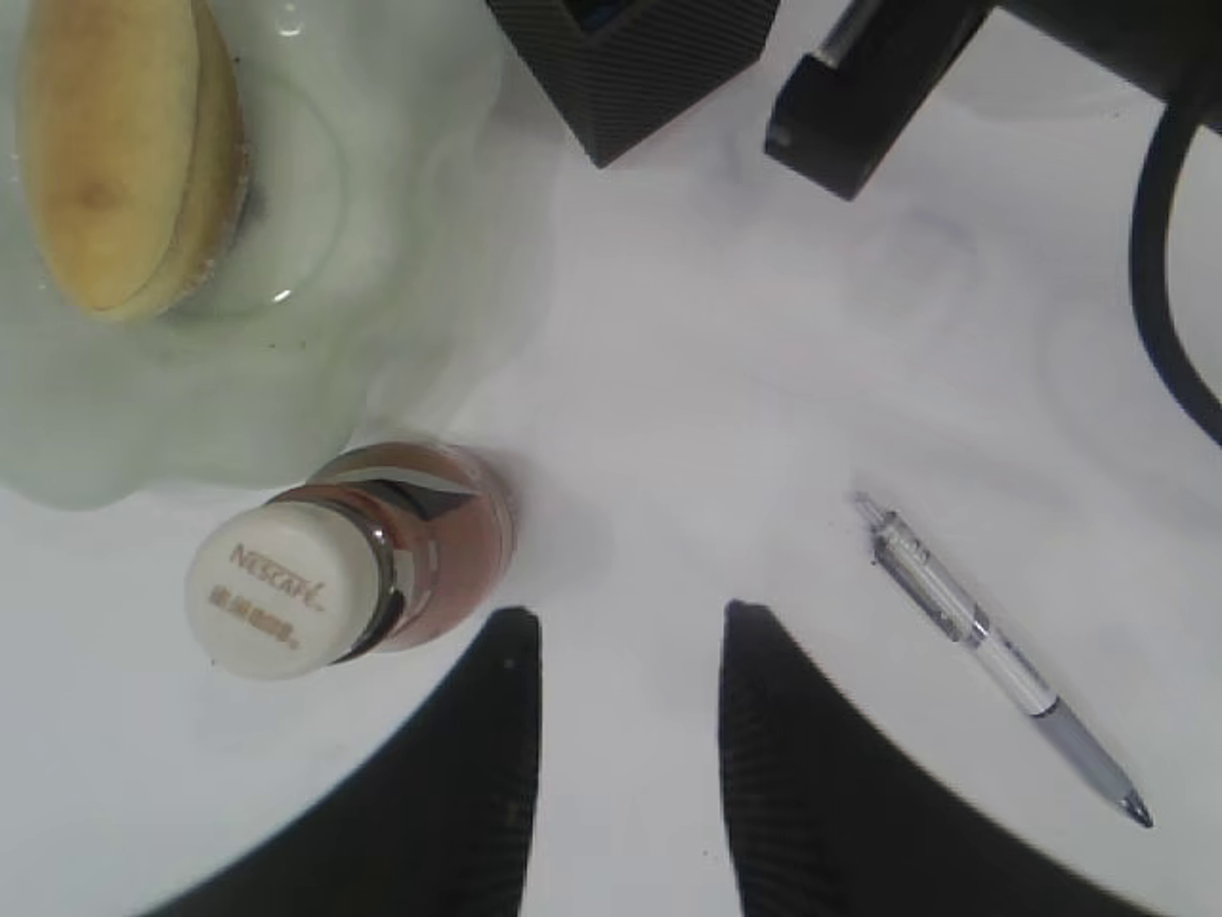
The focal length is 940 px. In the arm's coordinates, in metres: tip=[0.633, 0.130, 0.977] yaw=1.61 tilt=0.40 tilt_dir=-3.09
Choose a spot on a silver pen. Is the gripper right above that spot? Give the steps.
Silver pen: at (902, 554)
Where the gripper would land: (623, 536)
Offset right in the picture ≈ 0.096 m
Offset up in the picture ≈ -0.005 m
Picture right, in the arm's axes = (cos(yaw), sin(yaw)) = (cos(1.61), sin(1.61)) = (-0.039, 0.999)
Picture up, in the arm's axes = (-sin(yaw), cos(yaw)) = (-0.999, -0.039)
Move = offset right × picture right + offset up × picture up = 0.096 × (-0.039, 0.999) + (-0.005) × (-0.999, -0.039) = (0.001, 0.096) m
Goal = tip + move = (0.633, 0.130) + (0.001, 0.096) = (0.634, 0.226) m
Distance to move = √(0.001² + 0.096²) = 0.096 m
Lined up (within 0.02 m)? 0.096 ≥ 0.02, so no
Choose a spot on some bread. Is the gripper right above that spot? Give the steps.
Bread: at (128, 115)
Where the gripper would land: (623, 536)
Offset right in the picture ≈ -0.143 m
Offset up in the picture ≈ 0.124 m
Picture right, in the arm's axes = (cos(yaw), sin(yaw)) = (cos(1.61), sin(1.61)) = (-0.039, 0.999)
Picture up, in the arm's axes = (-sin(yaw), cos(yaw)) = (-0.999, -0.039)
Move = offset right × picture right + offset up × picture up = -0.143 × (-0.039, 0.999) + 0.124 × (-0.999, -0.039) = (-0.118, -0.148) m
Goal = tip + move = (0.633, 0.130) + (-0.118, -0.148) = (0.515, -0.018) m
Distance to move = √((-0.118)² + (-0.148)²) = 0.189 m
Lined up (within 0.02 m)? 0.189 ≥ 0.02, so no
